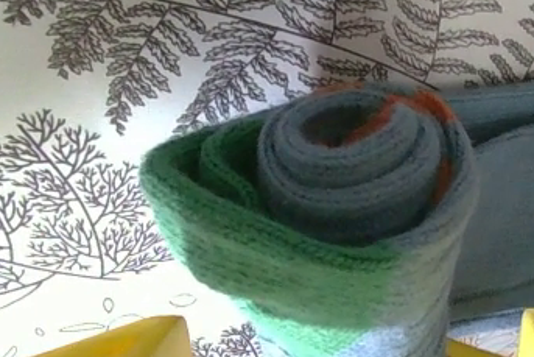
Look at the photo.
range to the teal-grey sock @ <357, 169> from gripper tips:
2.7cm
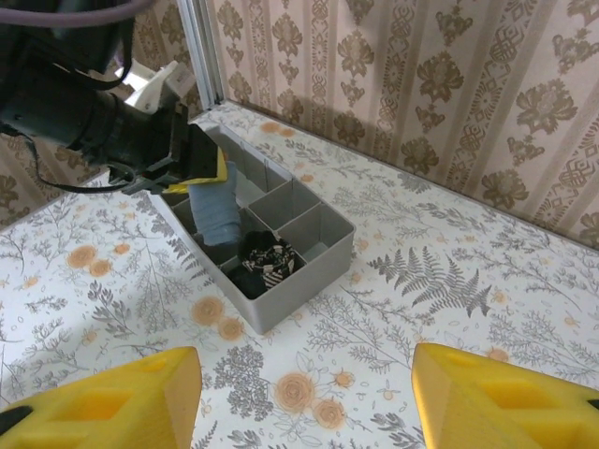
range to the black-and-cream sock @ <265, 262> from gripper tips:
30.1cm
